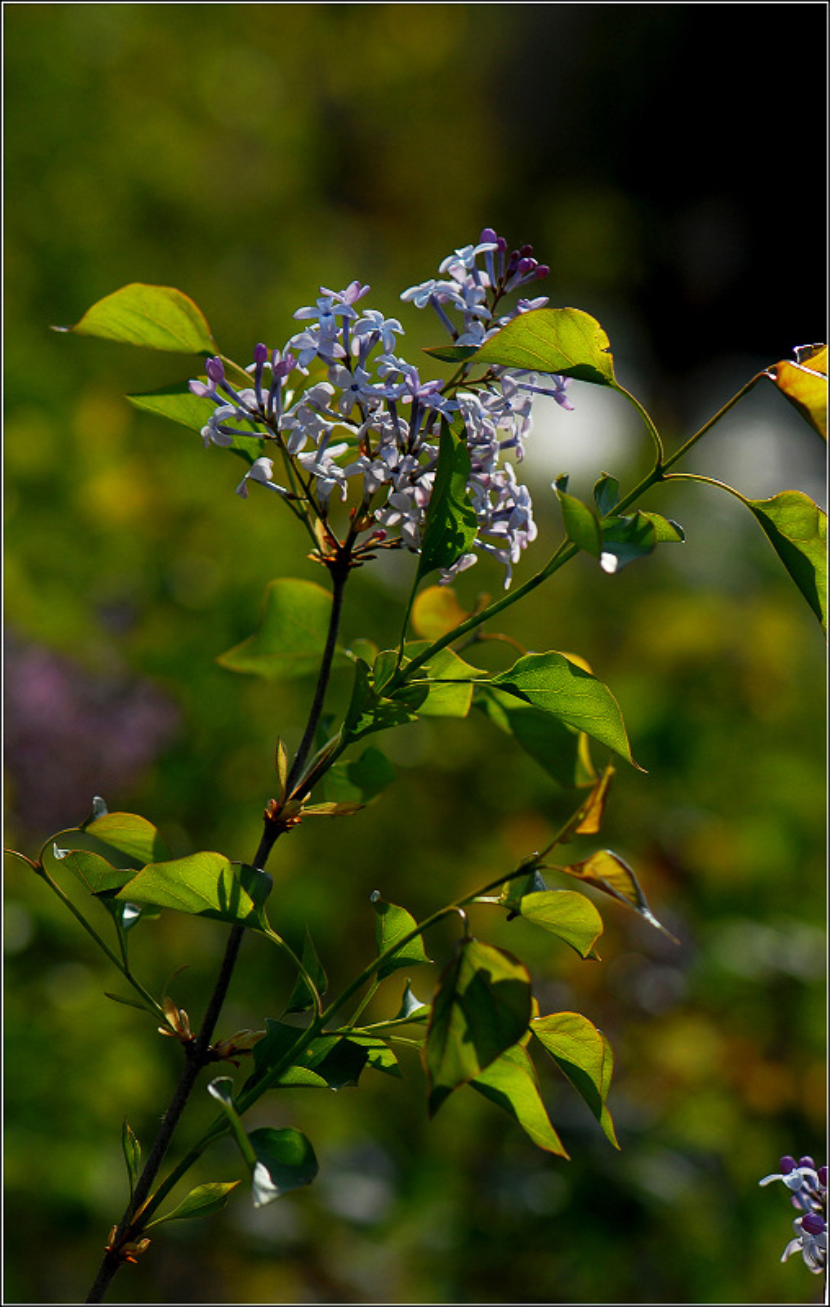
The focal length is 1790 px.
**Question:** How long is the sunlit leaf located at (548, 345), as best you can tell?
**Answer:** approx. 5.0cm

**Question:** In the real world, how long is the plant stem located at (224, 972)?
**Answer:** approx. 22.1cm

**Question:** Need depth of the plant stem located at (224, 972) from the camera.
**Answer:** approx. 50.7cm

**Question:** If you measured straight from the plant stem located at (224, 972) to the heart-shaped leaf located at (147, 321) with a ruler, what would you get?
**Answer:** approx. 19.2cm

**Question:** From the camera, how far is the heart-shaped leaf located at (147, 321)?
**Answer:** approx. 52.9cm

